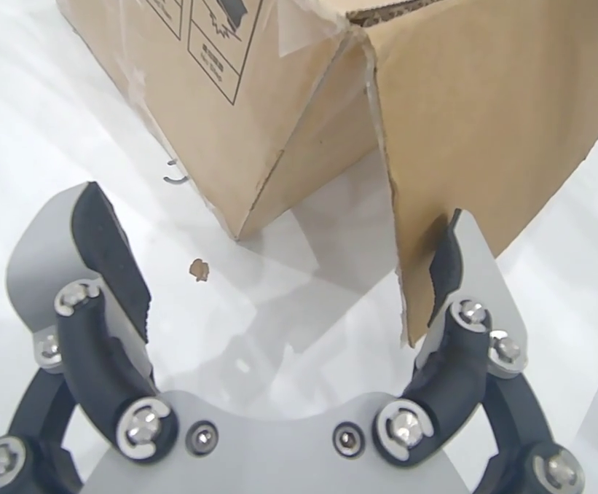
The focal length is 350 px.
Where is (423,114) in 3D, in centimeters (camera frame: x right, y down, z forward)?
(3.8, -4.0, 10.4)

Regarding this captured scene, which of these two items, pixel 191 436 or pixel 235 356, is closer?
pixel 191 436

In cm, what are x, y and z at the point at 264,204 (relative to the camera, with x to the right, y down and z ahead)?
(-1.8, -2.2, 18.3)

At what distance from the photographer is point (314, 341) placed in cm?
22.3

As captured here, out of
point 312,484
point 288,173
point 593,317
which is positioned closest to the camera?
point 312,484

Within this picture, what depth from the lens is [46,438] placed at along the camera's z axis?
0.07 meters

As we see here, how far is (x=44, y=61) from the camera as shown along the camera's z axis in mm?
214

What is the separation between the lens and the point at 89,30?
0.20 metres

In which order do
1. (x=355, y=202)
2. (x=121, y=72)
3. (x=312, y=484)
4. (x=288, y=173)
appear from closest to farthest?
(x=312, y=484) < (x=288, y=173) < (x=121, y=72) < (x=355, y=202)

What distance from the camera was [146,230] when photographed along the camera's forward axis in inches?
8.20

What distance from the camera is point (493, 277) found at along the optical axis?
9.8 centimetres

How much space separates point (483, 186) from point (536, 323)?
0.659 ft

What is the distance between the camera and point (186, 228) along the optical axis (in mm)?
216

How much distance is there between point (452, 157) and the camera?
120 mm

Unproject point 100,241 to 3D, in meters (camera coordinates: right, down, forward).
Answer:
(-0.055, -0.001, 0.093)

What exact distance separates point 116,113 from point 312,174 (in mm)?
146

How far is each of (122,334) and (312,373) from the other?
15.3 centimetres

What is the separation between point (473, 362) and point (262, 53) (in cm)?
10.1

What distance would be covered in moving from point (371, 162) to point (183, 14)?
195 mm

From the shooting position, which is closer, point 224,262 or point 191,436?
point 191,436

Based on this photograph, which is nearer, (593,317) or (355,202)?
(355,202)

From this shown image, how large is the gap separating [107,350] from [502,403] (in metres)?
0.09

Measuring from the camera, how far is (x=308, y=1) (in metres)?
0.08
